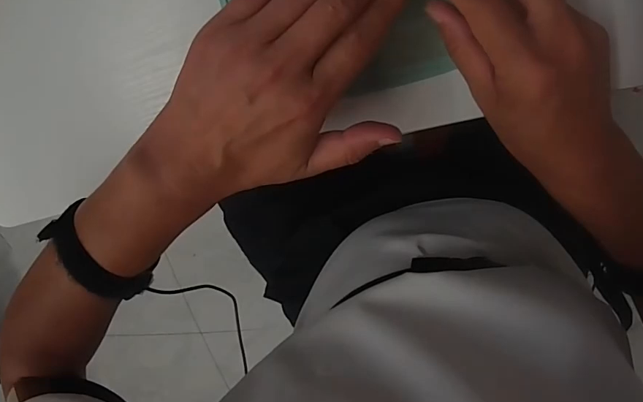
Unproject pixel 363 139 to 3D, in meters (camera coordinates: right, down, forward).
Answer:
(0.021, -0.032, 0.231)

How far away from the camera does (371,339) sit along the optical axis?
27.2cm

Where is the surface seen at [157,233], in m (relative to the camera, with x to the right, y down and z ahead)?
(-0.095, 0.020, 0.249)

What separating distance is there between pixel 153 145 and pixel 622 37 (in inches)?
12.10

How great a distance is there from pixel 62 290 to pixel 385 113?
0.236m

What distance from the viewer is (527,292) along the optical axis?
10.32 inches

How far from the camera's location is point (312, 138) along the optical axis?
235 millimetres

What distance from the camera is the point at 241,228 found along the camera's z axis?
0.554m

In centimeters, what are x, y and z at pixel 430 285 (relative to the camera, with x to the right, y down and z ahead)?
(7.0, 5.5, 28.2)

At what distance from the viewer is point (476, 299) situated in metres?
0.261

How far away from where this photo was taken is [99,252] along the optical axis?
0.242 m

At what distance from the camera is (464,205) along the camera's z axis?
384mm

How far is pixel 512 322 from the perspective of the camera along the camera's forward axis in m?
0.241

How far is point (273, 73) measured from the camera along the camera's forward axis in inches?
8.13
